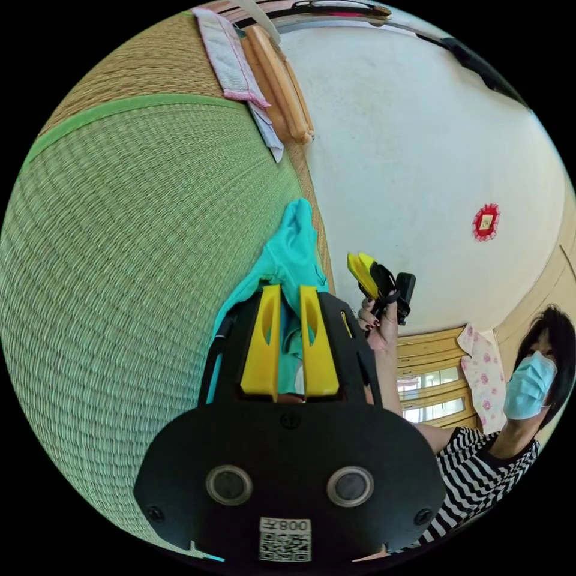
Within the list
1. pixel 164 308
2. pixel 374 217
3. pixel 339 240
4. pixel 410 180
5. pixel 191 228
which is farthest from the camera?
pixel 339 240

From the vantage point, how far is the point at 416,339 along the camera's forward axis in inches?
85.54

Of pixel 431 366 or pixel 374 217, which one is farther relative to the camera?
pixel 431 366

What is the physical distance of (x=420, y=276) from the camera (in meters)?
1.326

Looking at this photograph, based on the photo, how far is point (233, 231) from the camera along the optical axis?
19.7 cm

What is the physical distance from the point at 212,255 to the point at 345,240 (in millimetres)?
1188

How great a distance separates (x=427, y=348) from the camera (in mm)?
2009

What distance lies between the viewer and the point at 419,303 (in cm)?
166.7

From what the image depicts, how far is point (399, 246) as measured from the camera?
112.7 cm

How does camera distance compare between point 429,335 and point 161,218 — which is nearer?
point 161,218

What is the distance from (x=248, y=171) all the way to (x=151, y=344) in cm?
27.6

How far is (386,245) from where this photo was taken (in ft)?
3.772

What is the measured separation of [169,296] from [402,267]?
1.616 metres

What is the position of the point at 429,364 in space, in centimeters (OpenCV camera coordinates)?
(206.0, 105.5, 186.4)

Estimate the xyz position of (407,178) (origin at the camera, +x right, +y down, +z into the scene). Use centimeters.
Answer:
(68.8, -67.4, 71.0)

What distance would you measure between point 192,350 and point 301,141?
0.579 m

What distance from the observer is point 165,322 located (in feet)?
0.343

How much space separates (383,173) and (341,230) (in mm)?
486

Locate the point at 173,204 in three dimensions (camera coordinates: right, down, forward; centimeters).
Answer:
(-9.9, -7.5, 11.0)

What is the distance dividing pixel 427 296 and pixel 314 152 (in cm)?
182.2

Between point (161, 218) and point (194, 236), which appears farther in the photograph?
point (194, 236)

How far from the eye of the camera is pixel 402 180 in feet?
2.392

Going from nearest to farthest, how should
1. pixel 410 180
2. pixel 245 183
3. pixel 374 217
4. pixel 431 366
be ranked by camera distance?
pixel 245 183
pixel 410 180
pixel 374 217
pixel 431 366
